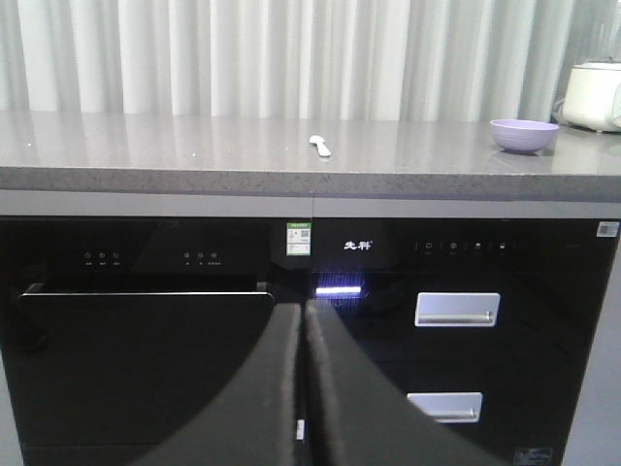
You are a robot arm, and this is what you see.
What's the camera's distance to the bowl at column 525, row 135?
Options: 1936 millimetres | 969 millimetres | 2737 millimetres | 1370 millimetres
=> 969 millimetres
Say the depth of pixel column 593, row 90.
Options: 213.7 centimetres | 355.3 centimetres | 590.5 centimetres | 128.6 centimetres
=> 128.6 centimetres
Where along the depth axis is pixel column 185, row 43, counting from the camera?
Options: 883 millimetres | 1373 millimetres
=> 1373 millimetres
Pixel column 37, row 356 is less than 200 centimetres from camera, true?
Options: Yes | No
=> Yes
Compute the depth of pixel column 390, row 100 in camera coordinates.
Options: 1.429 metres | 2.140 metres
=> 1.429 metres
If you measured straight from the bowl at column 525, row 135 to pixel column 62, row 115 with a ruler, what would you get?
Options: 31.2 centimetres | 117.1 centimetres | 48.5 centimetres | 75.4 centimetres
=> 117.1 centimetres
